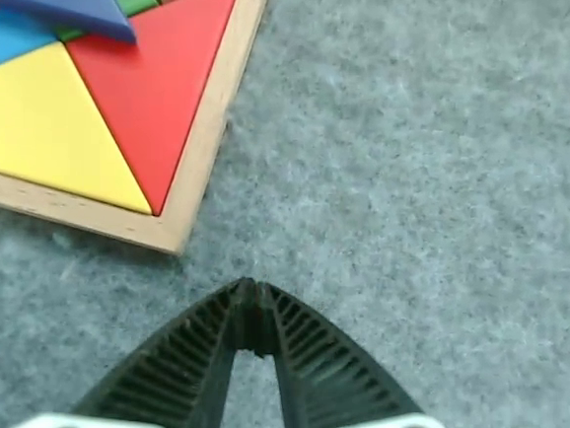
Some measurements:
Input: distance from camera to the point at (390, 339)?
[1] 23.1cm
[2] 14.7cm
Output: 2
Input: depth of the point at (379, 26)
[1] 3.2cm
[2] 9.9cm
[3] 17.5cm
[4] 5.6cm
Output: 3
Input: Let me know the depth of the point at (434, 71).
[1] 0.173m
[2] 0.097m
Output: 1
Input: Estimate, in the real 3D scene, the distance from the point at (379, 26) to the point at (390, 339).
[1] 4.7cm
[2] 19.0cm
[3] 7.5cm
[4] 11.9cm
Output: 4
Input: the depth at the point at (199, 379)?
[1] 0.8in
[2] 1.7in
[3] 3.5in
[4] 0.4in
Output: 3
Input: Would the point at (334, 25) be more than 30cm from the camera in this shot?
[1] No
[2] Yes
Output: 1
